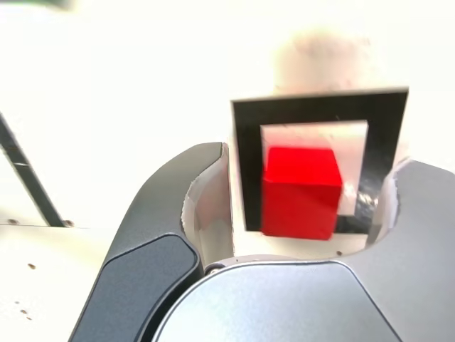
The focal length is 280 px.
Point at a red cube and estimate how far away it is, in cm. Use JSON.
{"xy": [302, 183], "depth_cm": 14.5}
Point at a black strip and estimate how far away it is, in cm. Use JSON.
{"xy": [18, 159], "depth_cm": 22.4}
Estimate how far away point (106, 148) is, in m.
0.20
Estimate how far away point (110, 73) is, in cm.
17.2
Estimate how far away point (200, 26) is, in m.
0.15
